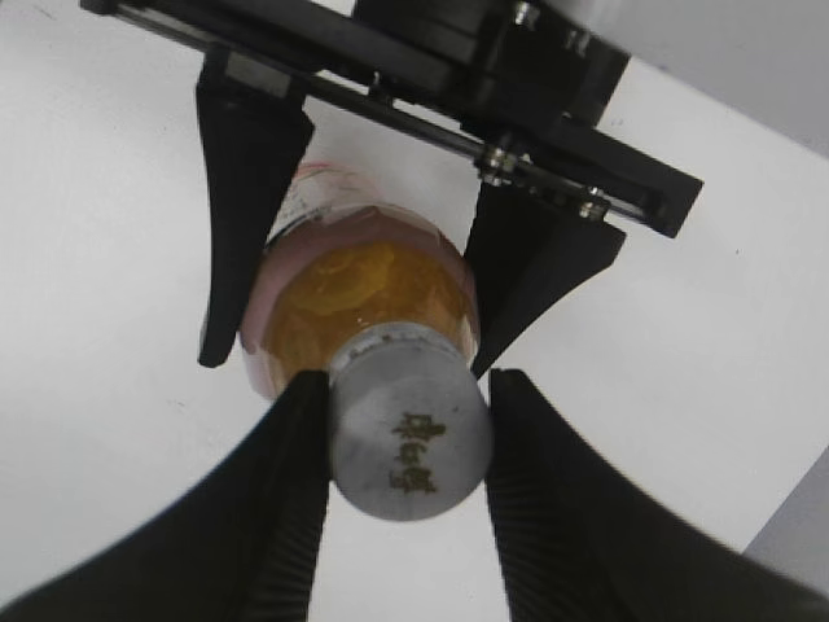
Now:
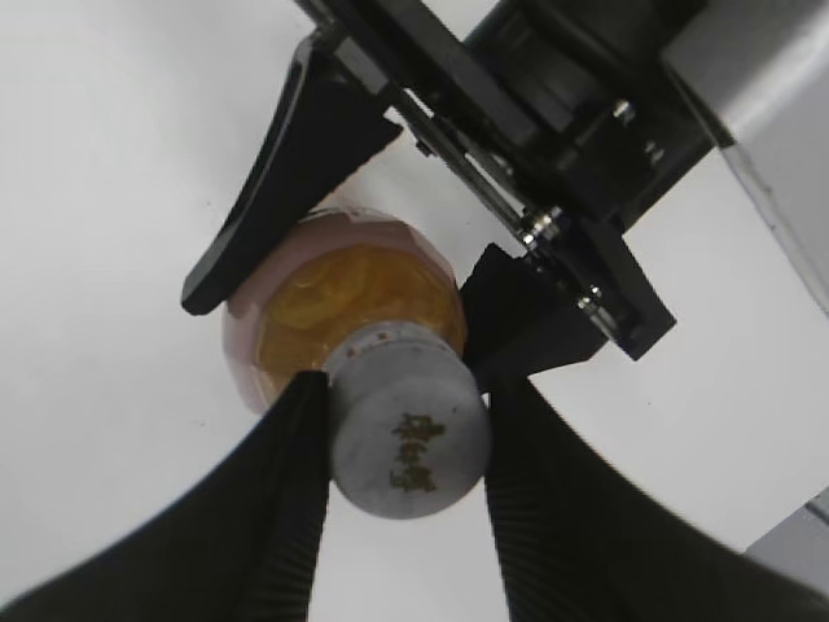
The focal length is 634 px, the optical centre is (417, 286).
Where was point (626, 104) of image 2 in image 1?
[525, 6]
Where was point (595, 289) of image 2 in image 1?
[594, 190]
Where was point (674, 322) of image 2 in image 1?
[701, 184]
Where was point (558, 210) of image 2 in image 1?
[506, 139]
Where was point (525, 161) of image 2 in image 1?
[453, 103]
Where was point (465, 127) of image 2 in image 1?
[388, 88]
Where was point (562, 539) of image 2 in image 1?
on the gripper
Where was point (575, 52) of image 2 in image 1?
out of view
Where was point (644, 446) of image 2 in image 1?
[752, 292]
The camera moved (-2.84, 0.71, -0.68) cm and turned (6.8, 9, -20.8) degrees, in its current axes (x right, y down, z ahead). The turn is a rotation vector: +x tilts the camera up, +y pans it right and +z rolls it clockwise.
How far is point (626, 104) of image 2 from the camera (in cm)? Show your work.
Match in image 1: (525, 6)
Lens distortion: small
Corrected for the turn = (525, 6) rotated by (-6.8, -9, 20.8) degrees = (497, 131)
Parallax in x = 497 - 626 = -129 px
Pixels from centre = 497 - 417 = 80 px
Depth = (focal length · move right - pixels from centre · move ahead) / parallax = (634 · (-2.84) - 80 · (-0.68)) / (-129) = (-1800.56 - (-54.4)) / (-129) = -1746.16 / (-129) = 13.5 cm
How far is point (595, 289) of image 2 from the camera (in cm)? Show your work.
Match in image 1: (594, 190)
Lens distortion: small
Corrected for the turn = (594, 190) rotated by (-6.8, -9, 20.8) degrees = (500, 315)
Parallax in x = 500 - 595 = -95 px
Pixels from centre = 500 - 417 = 83 px
Depth = (focal length · move right - pixels from centre · move ahead) / parallax = (634 · (-2.84) - 83 · (-0.68)) / (-95) = (-1800.56 - (-56.44)) / (-95) = -1744.12 / (-95) = 18.4 cm
